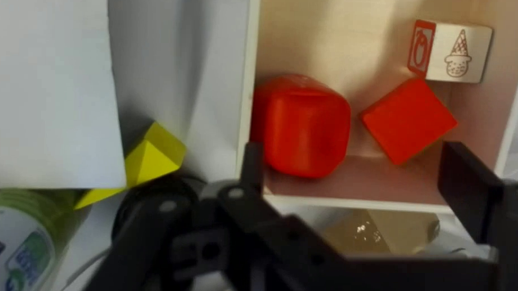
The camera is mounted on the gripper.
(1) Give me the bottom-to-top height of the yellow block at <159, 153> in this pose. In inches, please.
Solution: It's 1.2 in tall.
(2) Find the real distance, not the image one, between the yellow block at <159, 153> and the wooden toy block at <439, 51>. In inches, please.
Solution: Around 6.1 in, point to point.
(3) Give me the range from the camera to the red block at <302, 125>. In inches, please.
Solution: I'd say 7.8 in.
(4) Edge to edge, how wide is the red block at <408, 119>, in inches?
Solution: roughly 1.5 in
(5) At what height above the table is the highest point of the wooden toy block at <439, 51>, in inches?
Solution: Its top is 1.3 in up.
